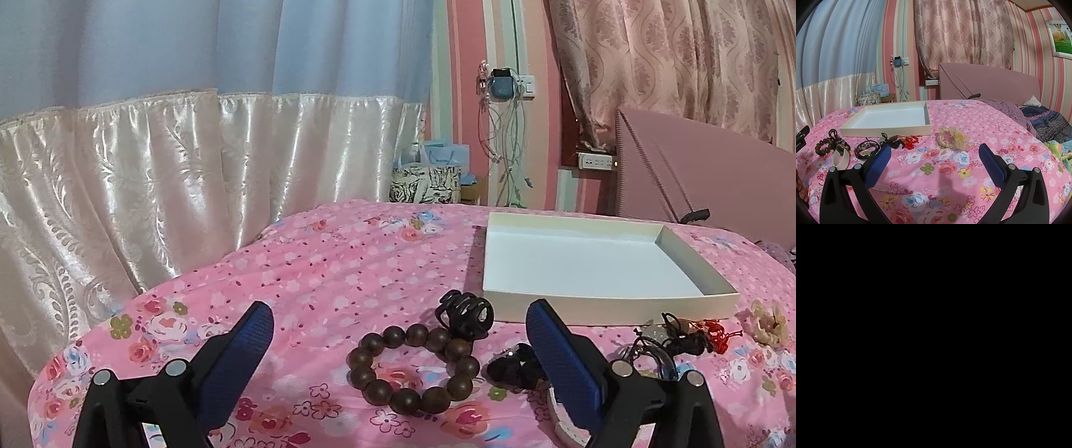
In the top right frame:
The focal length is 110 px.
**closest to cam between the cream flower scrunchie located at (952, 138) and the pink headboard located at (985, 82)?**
The cream flower scrunchie.

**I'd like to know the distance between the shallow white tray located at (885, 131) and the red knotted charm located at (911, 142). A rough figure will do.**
87 millimeters.

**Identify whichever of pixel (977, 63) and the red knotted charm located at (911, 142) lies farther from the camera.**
Pixel (977, 63).

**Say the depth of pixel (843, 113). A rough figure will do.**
430 millimeters.

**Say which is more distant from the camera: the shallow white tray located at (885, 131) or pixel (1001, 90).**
Pixel (1001, 90).

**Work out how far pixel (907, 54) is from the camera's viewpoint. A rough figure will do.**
1063 millimeters.

